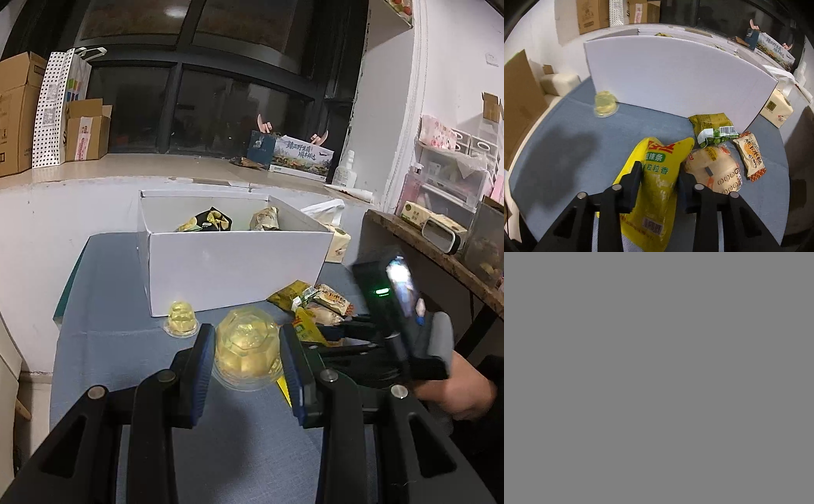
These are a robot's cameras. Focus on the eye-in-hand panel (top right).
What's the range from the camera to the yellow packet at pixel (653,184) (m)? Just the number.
0.092
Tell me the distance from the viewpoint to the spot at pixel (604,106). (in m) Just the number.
0.182
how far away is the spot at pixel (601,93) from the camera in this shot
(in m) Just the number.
0.180
